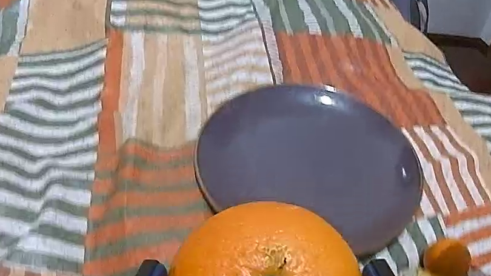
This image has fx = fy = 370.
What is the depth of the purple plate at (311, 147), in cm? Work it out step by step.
Real size ≈ 19.5 cm
Edge pixels: (203, 127), (421, 195)
Size in pixels = √((421 - 203)² + (195 - 127)²) = 228 px
Depth = focal length · real size / size in pixels = 370 · 19.5 / 228 = 31.6 cm
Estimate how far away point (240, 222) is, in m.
0.11
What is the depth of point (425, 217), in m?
0.29
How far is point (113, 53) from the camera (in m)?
0.38
